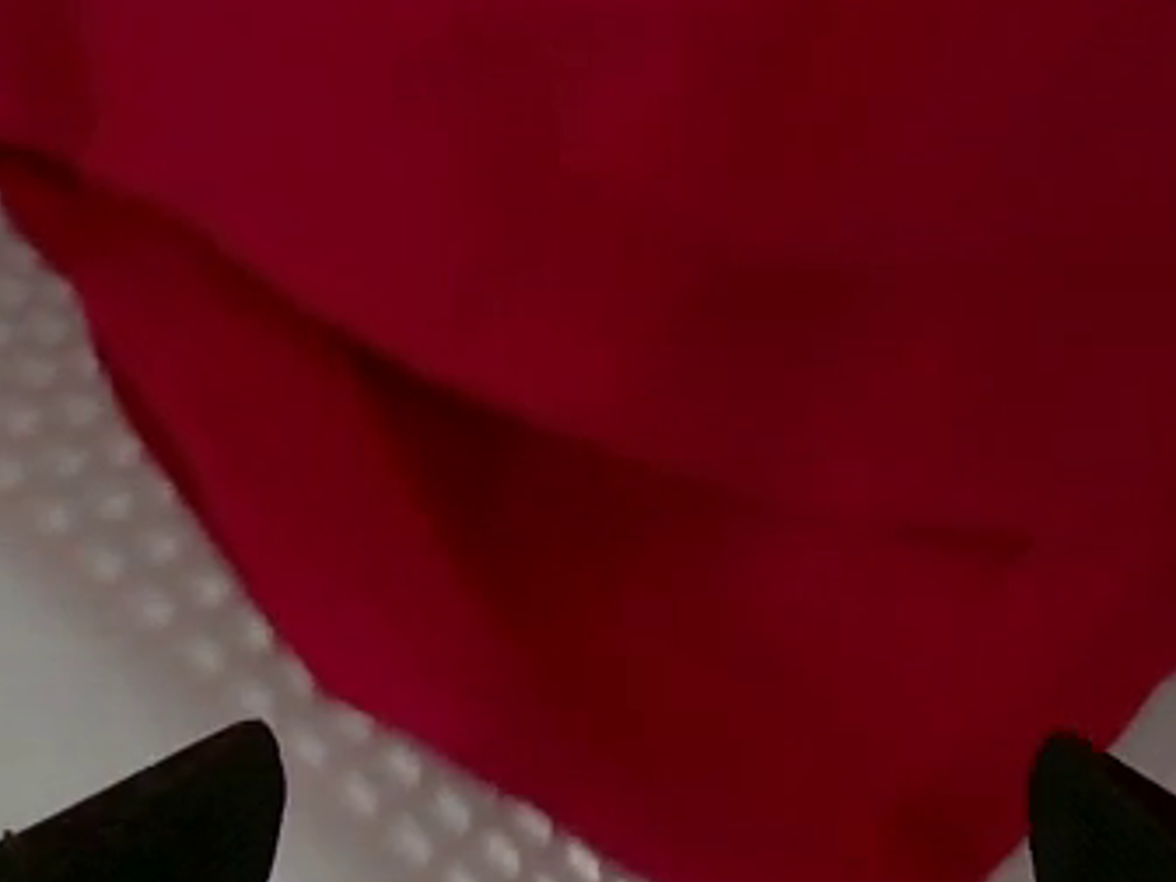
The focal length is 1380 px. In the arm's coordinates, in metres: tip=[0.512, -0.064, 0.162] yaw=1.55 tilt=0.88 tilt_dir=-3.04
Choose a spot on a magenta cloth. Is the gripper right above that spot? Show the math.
Magenta cloth: pixel (754, 267)
Spot straight below the gripper: (760, 694)
Gap right in the picture: about 0.004 m
Gap up in the picture: about 0.070 m
Picture right, in the arm's axes = (cos(yaw), sin(yaw)) = (cos(1.55), sin(1.55)) = (0.021, 1.000)
Picture up, in the arm's axes = (-sin(yaw), cos(yaw)) = (-1.000, 0.021)
Move = gap right * picture right + gap up * picture up = 0.004 * (0.021, 1.000) + 0.070 * (-1.000, 0.021) = (-0.070, 0.005) m
New position = tip + move = (0.512, -0.064) + (-0.070, 0.005) = (0.442, -0.059) m
Length of the move = sqrt((-0.070)^2 + 0.005^2) = 0.070 m
Lined up (within 0.02 m)? 0.070 >= 0.02, so no
